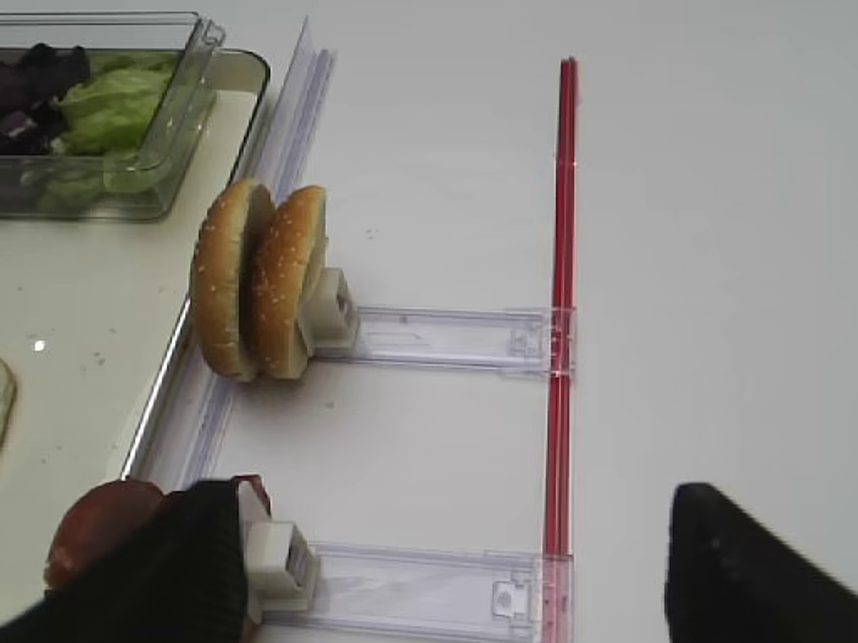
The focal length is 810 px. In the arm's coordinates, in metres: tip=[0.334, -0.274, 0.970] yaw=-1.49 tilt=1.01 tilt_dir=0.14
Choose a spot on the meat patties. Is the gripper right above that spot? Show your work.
Meat patties: pixel (102, 528)
Where the gripper would land: below the picture
Gap right in the picture ≈ -0.139 m
Gap up in the picture ≈ 0.068 m
Picture right, in the arm's axes = (cos(yaw), sin(yaw)) = (cos(-1.49), sin(-1.49)) = (0.081, -0.997)
Picture up, in the arm's axes = (-sin(yaw), cos(yaw)) = (0.997, 0.081)
Move = gap right × picture right + gap up × picture up = -0.139 × (0.081, -0.997) + 0.068 × (0.997, 0.081) = (0.057, 0.144) m
Target = tip + move = (0.334, -0.274) + (0.057, 0.144) = (0.391, -0.130) m
Distance to move = √(0.057² + 0.144²) = 0.155 m
Lined up (within 0.02 m)? 0.155 ≥ 0.02, so no
